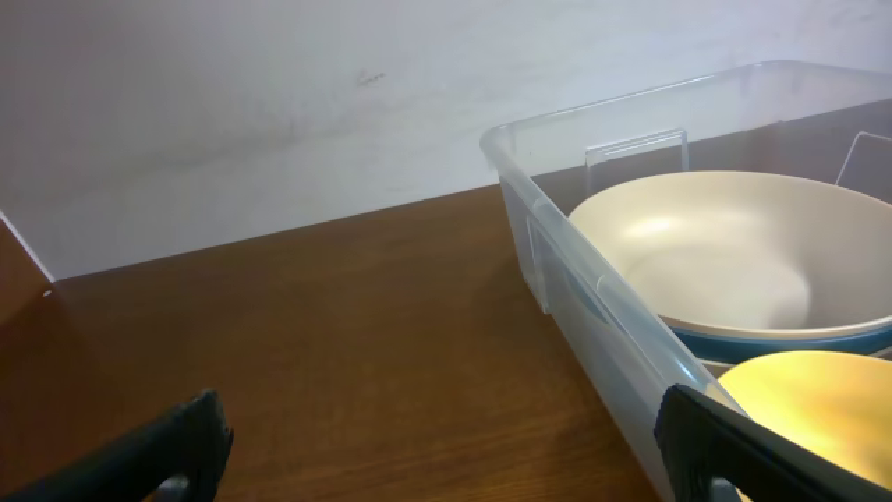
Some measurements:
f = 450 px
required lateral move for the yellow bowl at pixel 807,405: Right.
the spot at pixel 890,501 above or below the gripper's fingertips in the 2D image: Below.
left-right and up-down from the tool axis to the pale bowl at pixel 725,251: Right 9 inches / down 3 inches.
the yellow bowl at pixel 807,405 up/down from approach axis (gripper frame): Down 3 inches.
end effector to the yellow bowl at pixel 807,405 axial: 3 inches.
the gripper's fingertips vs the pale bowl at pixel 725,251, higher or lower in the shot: Lower.
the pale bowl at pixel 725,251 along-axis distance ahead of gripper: 10 inches.
